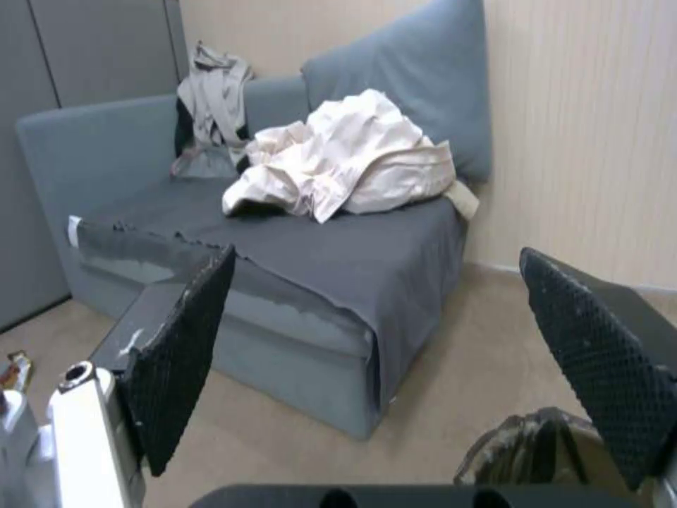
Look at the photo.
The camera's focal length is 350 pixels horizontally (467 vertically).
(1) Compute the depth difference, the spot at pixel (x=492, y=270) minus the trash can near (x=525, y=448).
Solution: ~83.5cm
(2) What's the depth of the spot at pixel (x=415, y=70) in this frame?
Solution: ~103.3cm
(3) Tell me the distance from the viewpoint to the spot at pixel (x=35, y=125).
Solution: ~117.2cm
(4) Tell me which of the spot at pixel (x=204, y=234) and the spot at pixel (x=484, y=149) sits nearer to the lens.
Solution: the spot at pixel (x=204, y=234)
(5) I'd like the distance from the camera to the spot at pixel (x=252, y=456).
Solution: ~72.5cm
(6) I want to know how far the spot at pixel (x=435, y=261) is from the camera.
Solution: ~81.1cm
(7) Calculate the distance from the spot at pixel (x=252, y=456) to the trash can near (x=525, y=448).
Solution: ~54.0cm
